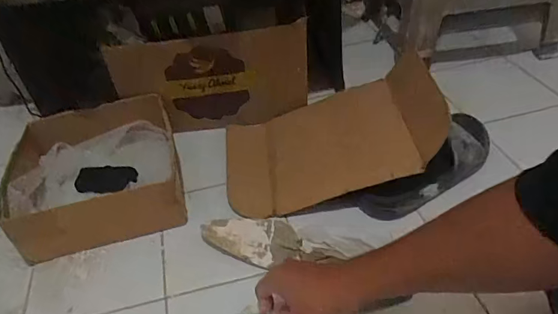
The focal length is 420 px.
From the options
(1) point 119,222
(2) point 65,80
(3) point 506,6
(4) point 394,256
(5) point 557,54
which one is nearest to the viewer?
(4) point 394,256

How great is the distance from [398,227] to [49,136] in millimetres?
643

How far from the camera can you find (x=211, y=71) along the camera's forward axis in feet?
2.565

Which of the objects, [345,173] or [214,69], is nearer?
[214,69]

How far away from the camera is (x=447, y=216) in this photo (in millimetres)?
403

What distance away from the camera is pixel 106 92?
0.803 meters

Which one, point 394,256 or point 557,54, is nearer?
point 394,256

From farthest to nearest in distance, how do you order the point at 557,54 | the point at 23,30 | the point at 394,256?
1. the point at 557,54
2. the point at 23,30
3. the point at 394,256

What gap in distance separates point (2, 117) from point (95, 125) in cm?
37.8

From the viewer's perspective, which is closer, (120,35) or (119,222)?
(119,222)

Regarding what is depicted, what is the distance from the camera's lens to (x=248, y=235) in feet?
2.124

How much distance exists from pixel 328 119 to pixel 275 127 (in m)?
0.108

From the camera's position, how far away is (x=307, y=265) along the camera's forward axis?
0.501m

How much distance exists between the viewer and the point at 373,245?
57.3 cm

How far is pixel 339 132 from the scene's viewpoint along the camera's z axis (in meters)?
0.871

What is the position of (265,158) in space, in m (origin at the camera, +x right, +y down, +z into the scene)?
(-0.030, 0.004, 0.896)

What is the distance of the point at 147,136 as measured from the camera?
0.825 metres

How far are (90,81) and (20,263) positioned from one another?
34.0 centimetres

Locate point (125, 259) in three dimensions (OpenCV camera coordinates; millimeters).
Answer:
(-237, 159, 642)

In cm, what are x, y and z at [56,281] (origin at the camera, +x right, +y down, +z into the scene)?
(-33.0, 18.5, 61.3)

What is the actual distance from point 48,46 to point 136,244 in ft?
1.249

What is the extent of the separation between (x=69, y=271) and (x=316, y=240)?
373mm

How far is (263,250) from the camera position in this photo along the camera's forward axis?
2.066ft
